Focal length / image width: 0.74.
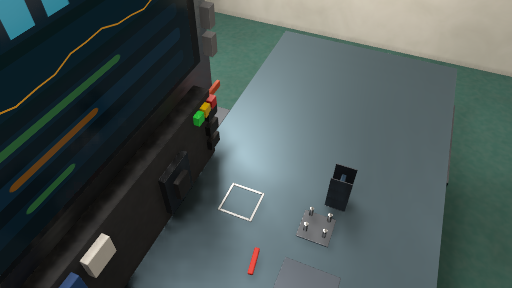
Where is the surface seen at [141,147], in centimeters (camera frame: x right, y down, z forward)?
(-36.4, 1.1, 122.0)

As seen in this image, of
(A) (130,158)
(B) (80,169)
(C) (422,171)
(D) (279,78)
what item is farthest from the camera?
(D) (279,78)

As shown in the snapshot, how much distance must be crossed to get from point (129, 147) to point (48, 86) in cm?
47.0

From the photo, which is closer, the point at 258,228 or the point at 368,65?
the point at 258,228

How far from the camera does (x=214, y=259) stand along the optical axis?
1.324 meters

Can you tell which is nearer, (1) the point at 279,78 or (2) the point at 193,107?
(2) the point at 193,107

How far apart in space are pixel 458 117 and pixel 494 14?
0.904m

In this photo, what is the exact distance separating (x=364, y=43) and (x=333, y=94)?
1.993m

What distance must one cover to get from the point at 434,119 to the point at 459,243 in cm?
88.2

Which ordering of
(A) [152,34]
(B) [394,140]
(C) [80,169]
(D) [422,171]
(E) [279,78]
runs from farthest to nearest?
(E) [279,78] > (B) [394,140] > (D) [422,171] > (A) [152,34] > (C) [80,169]

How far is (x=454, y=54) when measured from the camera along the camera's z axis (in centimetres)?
342.4

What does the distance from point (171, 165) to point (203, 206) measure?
0.837 feet

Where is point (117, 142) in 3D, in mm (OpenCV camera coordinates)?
(-364, -4, 1008)

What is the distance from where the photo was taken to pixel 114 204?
42.15 inches

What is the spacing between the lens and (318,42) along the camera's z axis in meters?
2.278

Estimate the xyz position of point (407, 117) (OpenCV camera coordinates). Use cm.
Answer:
(72.3, -12.7, 183.1)

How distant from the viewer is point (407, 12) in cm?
333.6

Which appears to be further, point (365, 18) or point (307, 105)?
point (365, 18)

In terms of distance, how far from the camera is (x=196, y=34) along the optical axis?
128.8cm

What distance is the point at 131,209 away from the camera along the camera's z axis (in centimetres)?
115.3

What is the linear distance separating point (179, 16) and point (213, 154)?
2.254 ft

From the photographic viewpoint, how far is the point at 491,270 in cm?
212.8

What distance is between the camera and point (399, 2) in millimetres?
3306
